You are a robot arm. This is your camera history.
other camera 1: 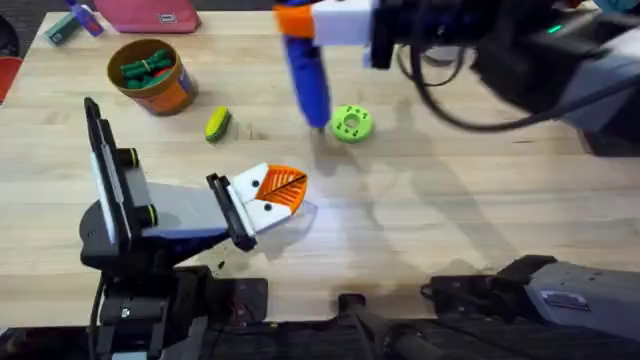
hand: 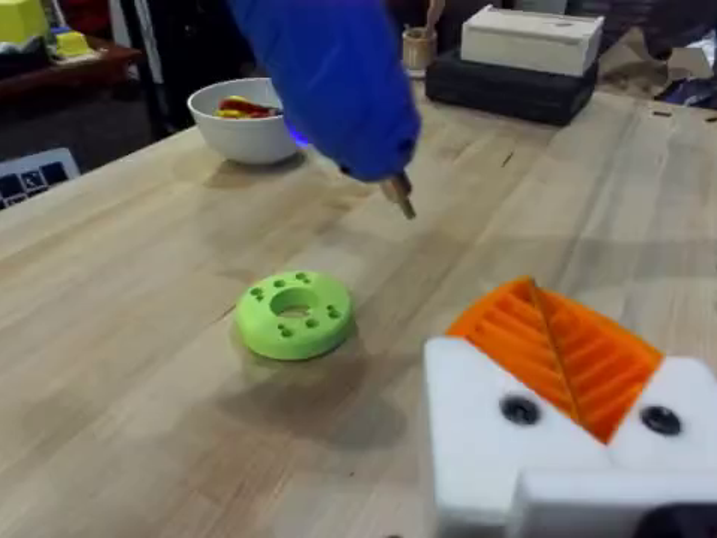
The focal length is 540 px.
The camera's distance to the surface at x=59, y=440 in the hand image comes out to 35 centimetres.
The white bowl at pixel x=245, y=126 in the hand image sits 60 centimetres from the camera.
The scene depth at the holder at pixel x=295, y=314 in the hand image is 44 centimetres.
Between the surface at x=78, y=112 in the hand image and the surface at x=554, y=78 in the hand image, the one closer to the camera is the surface at x=554, y=78 in the hand image.
